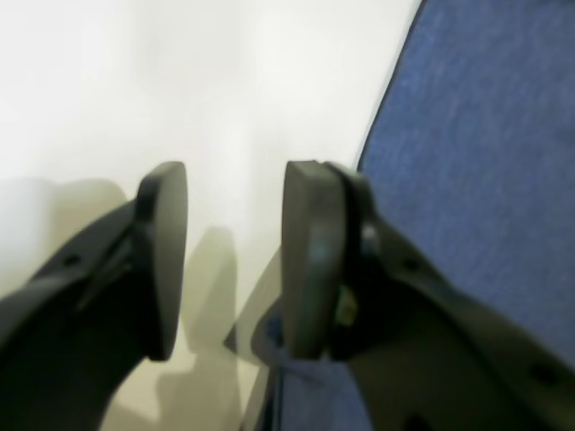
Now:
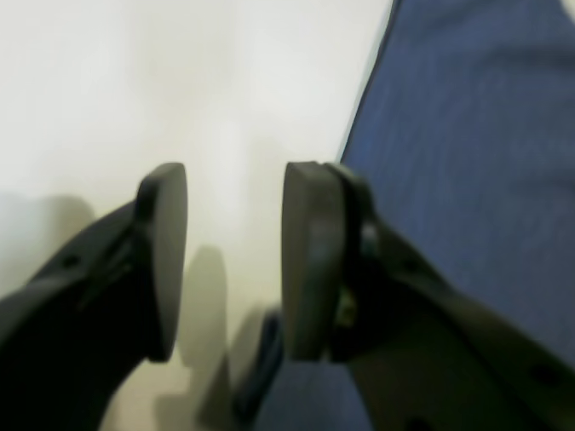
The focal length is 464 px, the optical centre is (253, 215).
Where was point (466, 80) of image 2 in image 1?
[510, 30]
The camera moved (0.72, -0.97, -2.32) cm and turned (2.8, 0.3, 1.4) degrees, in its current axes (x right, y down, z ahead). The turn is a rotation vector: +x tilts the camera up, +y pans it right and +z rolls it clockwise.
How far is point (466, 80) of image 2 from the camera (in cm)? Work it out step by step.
In image 1: (510, 30)
Lens distortion: small
Corrected for the turn = (510, 30) rotated by (-2.8, -0.3, -1.4) degrees = (498, 50)
Shift in x = 498 - 466 = 32 px
Pixels from centre = 498 - 253 = 245 px
Depth = (focal length × move right - pixels from centre × move ahead) / shift = (464 × 0.72 - 245 × (-2.32)) / 32 = (334.08 - (-568.4)) / 32 = 902.48 / 32 = 28.2 cm
